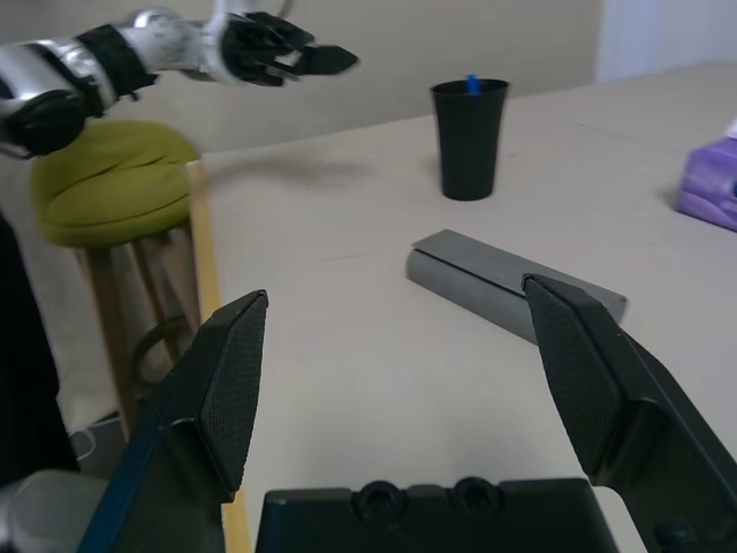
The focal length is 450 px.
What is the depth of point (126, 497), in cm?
6.6
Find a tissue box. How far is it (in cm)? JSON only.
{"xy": [707, 198], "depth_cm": 41.0}
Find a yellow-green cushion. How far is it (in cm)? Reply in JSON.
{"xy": [113, 189], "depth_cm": 85.3}
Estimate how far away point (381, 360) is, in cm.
31.1
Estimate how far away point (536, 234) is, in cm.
43.6
